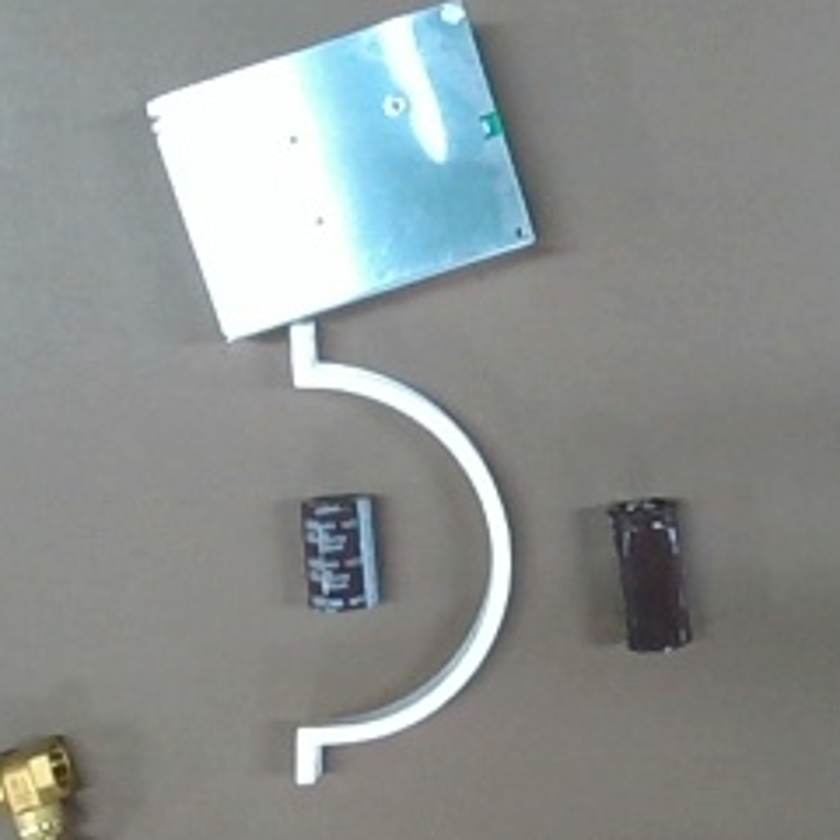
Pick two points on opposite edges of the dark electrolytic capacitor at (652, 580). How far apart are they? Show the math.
True span: about 6.2 cm
Edge pixels: (642, 502), (662, 648)
Span in the image = sqrt((662 - 642)^2 + (648 - 502)^2) = 147 px
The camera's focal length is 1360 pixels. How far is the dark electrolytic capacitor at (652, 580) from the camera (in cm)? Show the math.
Distance from the camera = focal length * true span / span in the image = 1360 * 6.2 / 147 = 57.4 cm
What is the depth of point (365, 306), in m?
0.579
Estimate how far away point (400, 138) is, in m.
0.530
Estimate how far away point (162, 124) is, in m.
0.528
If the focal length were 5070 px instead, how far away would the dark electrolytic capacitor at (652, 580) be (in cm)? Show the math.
Distance from the camera = focal length * true span / span in the image = 5070 * 6.2 / 147 = 213.8 cm
